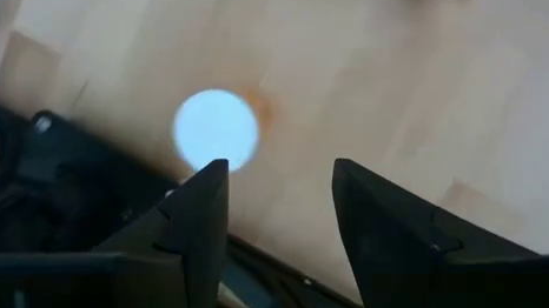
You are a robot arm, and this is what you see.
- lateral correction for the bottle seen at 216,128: left
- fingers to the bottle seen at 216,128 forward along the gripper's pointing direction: 8.6cm
